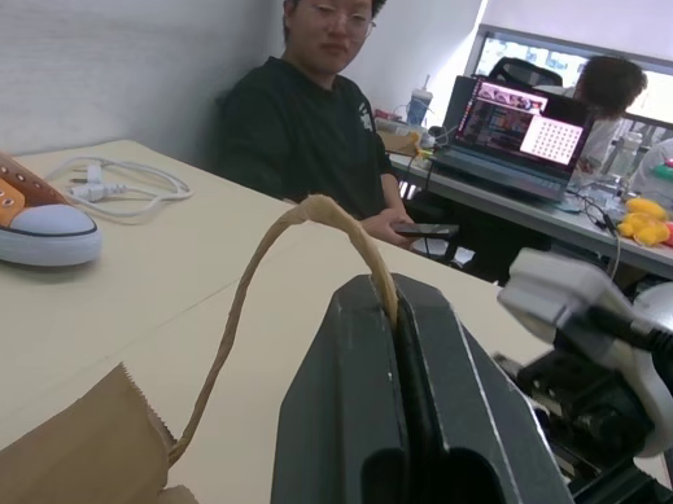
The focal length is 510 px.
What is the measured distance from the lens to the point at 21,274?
0.463m

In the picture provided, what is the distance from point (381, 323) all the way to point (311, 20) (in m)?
1.030

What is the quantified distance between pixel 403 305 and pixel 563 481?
0.104ft

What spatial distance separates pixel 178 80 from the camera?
3.090 feet

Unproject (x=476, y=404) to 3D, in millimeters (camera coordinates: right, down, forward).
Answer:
(17, 19, 63)

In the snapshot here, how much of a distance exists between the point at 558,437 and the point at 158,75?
87.6cm

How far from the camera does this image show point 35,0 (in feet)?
2.199

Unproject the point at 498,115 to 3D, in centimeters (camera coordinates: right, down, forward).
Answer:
(42.6, -35.7, 135.2)

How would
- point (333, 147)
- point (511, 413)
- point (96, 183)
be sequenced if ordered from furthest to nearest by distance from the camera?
point (333, 147), point (96, 183), point (511, 413)

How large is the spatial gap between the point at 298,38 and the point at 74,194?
1.947 ft

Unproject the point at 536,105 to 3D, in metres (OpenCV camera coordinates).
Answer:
(0.507, -0.372, 1.309)

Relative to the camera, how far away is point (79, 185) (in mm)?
665

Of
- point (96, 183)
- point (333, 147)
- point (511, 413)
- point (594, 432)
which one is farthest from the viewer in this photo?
point (333, 147)

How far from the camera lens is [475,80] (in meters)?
1.443

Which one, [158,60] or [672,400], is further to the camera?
[158,60]

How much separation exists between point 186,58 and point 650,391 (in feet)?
3.042

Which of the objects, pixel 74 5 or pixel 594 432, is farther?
pixel 74 5

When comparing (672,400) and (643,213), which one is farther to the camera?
(643,213)

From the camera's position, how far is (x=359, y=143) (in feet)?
3.733

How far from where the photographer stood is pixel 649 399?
22.1cm

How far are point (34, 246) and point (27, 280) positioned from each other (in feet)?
0.103

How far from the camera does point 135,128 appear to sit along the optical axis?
2.915 feet

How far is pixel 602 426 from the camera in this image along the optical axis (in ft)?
0.720
